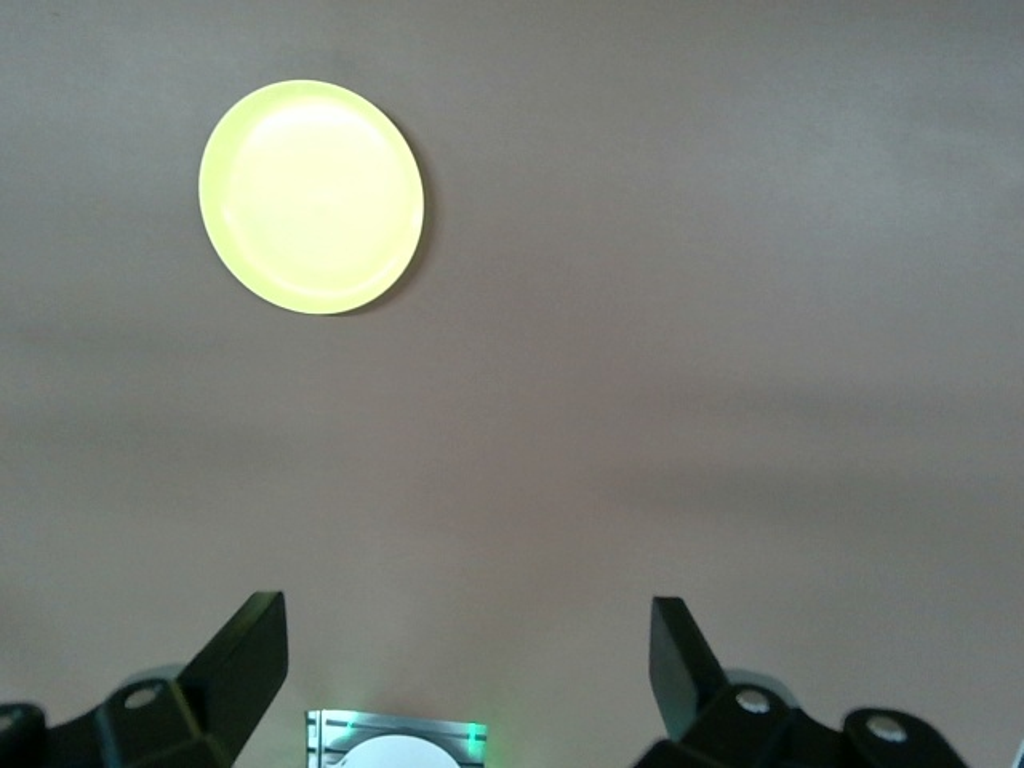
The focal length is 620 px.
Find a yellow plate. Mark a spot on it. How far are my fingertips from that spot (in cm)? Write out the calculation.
Where the fingertips would meet: pixel (475, 612), depth ~ 16.4 cm
Yellow plate: pixel (311, 184), depth ~ 51.3 cm
Forward = object depth - fingertip depth = 51.3 - 16.4 = 34.9 cm
Right of the fingertips ~ -16.0 cm
Down from the fingertips ~ -22.8 cm
Distance = sqrt(forward**2 + right**2 + down**2) = sqrt(34.9**2 + (-16.0)**2 + (-22.8)**2) = 44.7 cm
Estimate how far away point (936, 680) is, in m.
0.631
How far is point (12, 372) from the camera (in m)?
0.565
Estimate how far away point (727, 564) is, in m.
0.600
